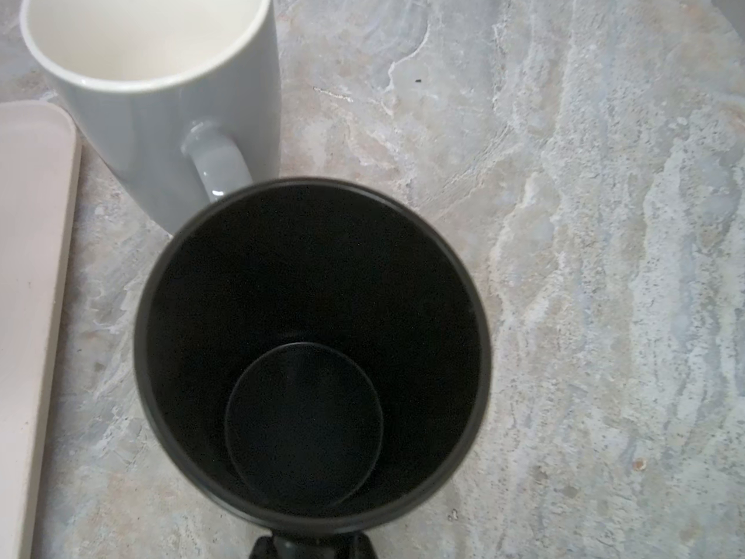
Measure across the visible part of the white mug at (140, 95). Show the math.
Physical size ~ 7.1 cm
Opposite edges: (59, 95), (280, 95)
Apparent size = 280 - 59 = 221 px
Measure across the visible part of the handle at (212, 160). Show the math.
Physical size ~ 1.4 cm
Opposite edges: (196, 169), (237, 147)
Apparent size = sqrt((237 - 196)**2 + (169 - 147)**2) = 47 px
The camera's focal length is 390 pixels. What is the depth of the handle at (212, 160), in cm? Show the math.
Distance from the camera = focal length * physical size / apparent size = 390 * 1.4 / 47 = 11.6 cm
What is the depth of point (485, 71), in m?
0.265
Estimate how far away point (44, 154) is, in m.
0.244
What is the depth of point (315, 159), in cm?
24.0
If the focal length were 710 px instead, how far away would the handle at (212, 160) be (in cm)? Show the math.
Distance from the camera = focal length * physical size / apparent size = 710 * 1.4 / 47 = 21.1 cm
